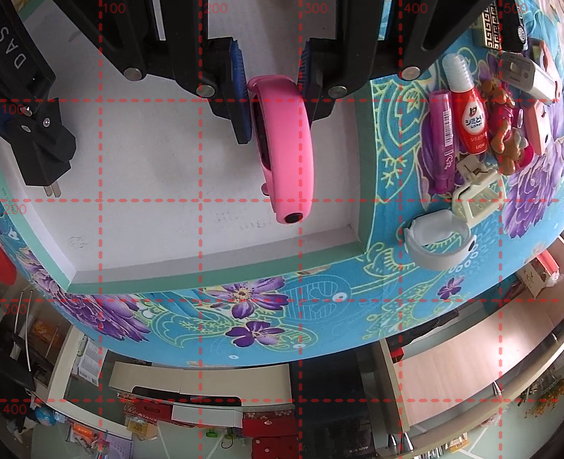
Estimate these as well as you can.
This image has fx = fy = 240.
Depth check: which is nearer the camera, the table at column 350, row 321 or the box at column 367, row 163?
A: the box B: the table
A
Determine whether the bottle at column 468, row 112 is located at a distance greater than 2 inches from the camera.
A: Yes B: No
A
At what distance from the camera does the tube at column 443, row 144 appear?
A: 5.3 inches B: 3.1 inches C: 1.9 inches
A
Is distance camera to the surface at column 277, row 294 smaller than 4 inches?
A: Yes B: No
B
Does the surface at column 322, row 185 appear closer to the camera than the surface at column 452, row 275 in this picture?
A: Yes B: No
A
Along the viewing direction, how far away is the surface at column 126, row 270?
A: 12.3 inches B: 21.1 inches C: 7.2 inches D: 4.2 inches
C
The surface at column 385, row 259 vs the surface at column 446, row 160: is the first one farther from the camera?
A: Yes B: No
A
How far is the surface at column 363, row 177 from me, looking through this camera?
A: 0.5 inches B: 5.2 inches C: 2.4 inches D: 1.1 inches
B
